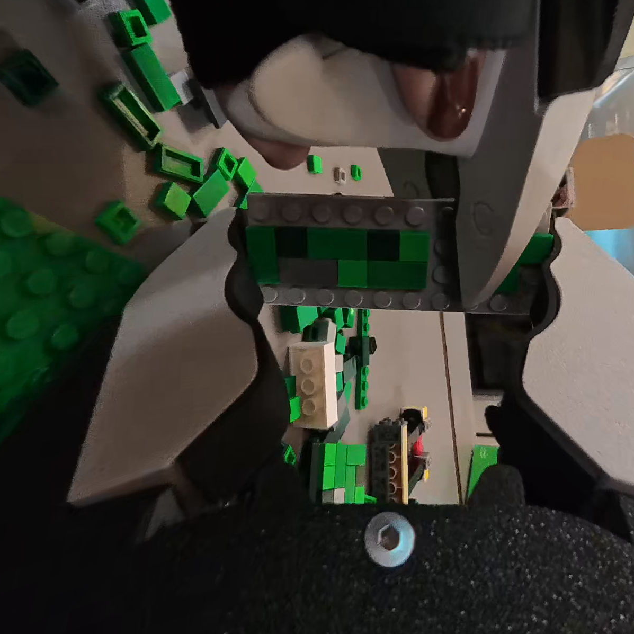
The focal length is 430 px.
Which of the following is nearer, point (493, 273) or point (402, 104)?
point (402, 104)

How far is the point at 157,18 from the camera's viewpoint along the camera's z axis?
0.113 m

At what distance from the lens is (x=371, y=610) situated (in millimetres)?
49

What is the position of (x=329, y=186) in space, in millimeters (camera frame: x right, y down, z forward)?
(8, -68, 214)

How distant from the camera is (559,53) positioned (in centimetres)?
5.8

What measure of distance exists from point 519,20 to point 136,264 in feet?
0.317

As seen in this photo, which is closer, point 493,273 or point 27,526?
point 27,526

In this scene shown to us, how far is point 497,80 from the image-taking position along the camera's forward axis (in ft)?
0.221

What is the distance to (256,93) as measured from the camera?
62 millimetres

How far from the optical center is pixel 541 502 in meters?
0.072

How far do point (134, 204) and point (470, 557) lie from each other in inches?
4.21

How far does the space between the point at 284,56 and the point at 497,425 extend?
72 mm

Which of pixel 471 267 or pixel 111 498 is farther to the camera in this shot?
pixel 471 267

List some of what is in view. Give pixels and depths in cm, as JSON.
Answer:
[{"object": "grey plate", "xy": [307, 270], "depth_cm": 11.8}]

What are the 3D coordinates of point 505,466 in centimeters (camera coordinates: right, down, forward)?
(2.7, 2.1, 6.1)

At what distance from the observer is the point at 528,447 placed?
70 mm

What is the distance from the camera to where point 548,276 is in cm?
8.9

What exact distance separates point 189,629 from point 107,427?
1.34 inches
